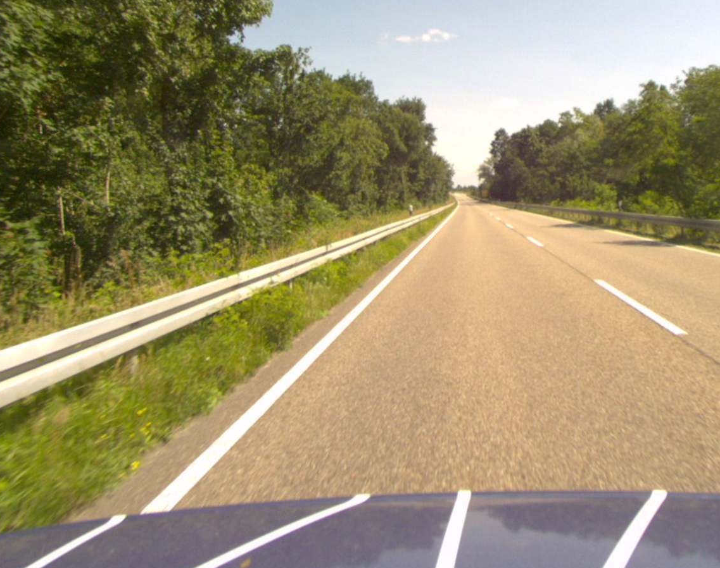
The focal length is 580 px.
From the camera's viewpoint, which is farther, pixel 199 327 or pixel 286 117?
pixel 286 117

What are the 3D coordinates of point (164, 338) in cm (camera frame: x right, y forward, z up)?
(-160, 539, -42)

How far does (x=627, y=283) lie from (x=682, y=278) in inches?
48.2

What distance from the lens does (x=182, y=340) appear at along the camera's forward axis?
5.55 m

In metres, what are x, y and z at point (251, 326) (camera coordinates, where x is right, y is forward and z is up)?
(-1.10, 6.51, -0.41)

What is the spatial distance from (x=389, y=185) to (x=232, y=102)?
56.7m

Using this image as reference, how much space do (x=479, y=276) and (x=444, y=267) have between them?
6.38ft

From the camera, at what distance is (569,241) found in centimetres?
1938

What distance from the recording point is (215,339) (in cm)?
600

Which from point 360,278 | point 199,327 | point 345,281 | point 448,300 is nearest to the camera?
point 199,327

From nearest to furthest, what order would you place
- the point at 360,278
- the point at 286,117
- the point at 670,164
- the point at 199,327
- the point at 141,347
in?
the point at 141,347 < the point at 199,327 < the point at 360,278 < the point at 670,164 < the point at 286,117

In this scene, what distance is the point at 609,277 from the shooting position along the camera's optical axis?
1060cm

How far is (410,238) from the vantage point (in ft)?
68.7

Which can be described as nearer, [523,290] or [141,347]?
[141,347]

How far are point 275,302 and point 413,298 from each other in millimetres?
2992

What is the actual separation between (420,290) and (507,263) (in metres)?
3.98

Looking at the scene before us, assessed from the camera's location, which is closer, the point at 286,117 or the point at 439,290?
the point at 439,290

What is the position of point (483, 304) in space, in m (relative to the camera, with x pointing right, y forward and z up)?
(1.95, 8.98, -0.33)

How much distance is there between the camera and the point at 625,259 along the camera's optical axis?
44.1 ft

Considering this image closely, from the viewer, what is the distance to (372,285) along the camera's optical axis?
37.9 feet

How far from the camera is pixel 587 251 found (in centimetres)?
1569

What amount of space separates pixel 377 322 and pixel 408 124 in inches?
2504

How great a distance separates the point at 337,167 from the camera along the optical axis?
119ft
